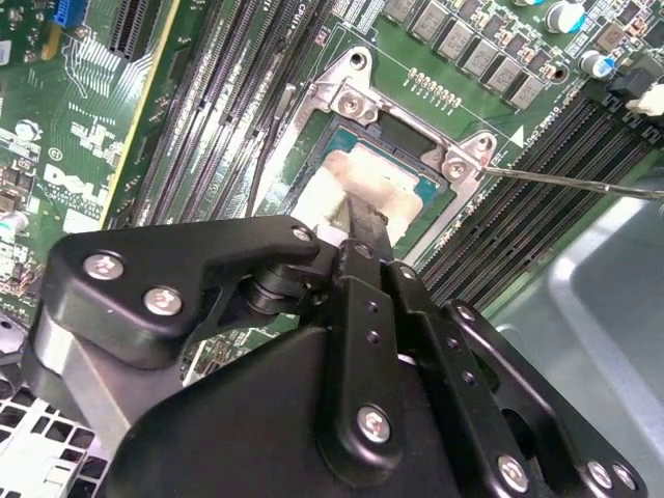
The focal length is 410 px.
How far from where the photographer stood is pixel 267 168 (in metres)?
0.16

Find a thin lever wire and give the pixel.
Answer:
[581,185]

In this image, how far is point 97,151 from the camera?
0.16 metres

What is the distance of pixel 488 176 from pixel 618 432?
97 mm

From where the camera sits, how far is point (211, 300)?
0.325 feet

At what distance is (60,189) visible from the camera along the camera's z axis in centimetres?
16.6

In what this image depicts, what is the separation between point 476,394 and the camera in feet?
0.27

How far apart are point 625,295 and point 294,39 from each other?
15.0 cm

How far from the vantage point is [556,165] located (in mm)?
155

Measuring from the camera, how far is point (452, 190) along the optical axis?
16.3cm

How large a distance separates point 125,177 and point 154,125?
20 mm

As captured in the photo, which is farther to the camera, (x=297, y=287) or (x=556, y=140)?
(x=556, y=140)

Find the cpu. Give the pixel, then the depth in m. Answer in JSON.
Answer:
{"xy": [393, 187], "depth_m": 0.157}

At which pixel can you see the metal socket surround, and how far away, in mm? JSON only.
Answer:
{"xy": [354, 102], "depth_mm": 140}

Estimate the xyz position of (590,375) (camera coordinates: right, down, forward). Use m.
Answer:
(0.094, 0.047, 0.147)

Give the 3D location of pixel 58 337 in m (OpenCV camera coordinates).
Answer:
(-0.045, 0.015, 0.068)

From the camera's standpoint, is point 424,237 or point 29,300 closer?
point 424,237

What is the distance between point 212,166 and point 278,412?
4.52 inches

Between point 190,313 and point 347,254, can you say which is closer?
point 190,313

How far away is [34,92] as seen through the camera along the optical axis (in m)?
0.15
